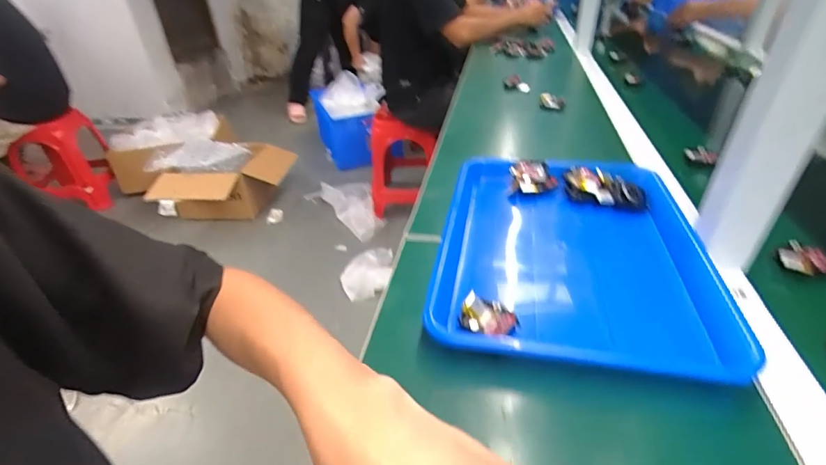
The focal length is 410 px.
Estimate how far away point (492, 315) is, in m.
0.351
